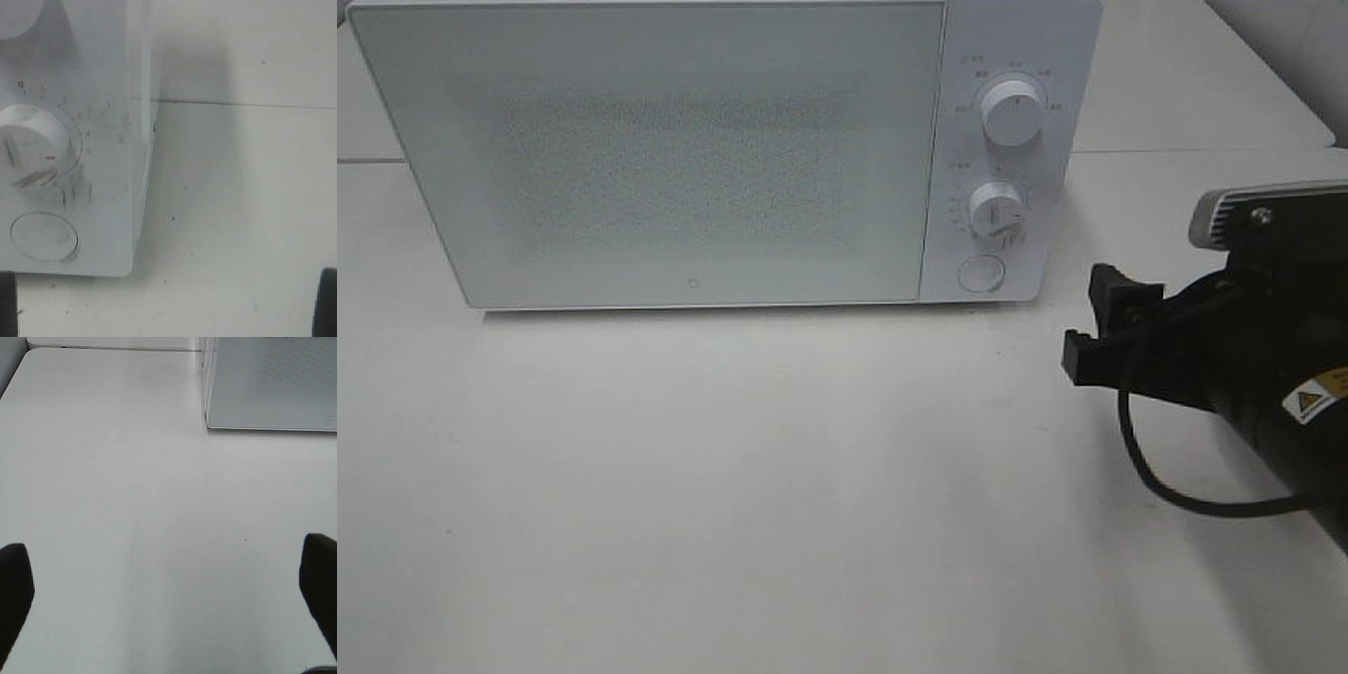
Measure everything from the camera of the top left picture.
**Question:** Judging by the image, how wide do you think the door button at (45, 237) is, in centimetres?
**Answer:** About 3.5 centimetres

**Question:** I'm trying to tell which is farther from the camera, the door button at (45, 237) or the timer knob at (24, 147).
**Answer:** The door button

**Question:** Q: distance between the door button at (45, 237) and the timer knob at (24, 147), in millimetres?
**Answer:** About 67 millimetres

